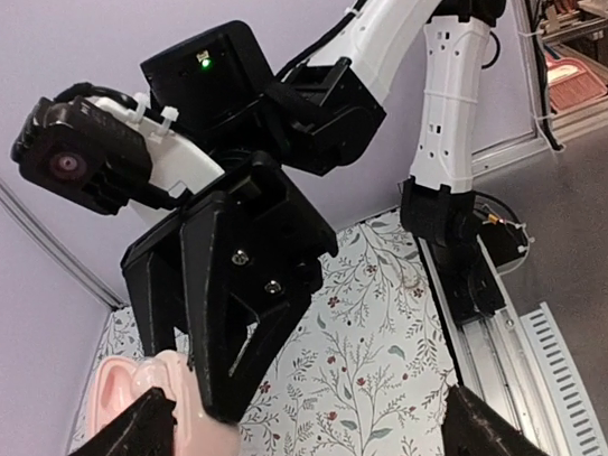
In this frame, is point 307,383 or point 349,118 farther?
point 307,383

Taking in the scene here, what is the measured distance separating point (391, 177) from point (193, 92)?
50.2 cm

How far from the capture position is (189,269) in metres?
0.139

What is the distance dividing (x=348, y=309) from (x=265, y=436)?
8.40 inches

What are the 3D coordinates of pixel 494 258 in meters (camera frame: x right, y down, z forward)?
(0.262, 0.043, 0.481)

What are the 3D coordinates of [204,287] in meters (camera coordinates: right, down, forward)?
(-0.035, 0.021, 0.131)

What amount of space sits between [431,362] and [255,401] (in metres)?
0.245

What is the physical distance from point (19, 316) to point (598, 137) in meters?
1.146

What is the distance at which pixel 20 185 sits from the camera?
65.5 centimetres

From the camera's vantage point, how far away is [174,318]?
15.1cm

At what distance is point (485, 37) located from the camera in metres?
0.338

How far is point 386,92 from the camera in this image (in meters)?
0.281

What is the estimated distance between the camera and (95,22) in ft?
1.561

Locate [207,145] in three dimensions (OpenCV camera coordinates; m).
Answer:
(-0.058, -0.049, 0.219)

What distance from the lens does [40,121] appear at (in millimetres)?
109

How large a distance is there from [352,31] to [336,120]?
0.085 meters

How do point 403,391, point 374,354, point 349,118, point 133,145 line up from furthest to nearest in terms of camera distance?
1. point 374,354
2. point 403,391
3. point 349,118
4. point 133,145

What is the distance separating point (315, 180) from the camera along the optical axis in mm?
655

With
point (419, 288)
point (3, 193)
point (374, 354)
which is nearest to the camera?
point (374, 354)

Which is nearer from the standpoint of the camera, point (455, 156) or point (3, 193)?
point (455, 156)

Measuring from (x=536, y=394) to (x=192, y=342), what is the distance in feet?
1.258

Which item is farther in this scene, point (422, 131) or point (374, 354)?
point (374, 354)

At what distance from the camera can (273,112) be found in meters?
0.239
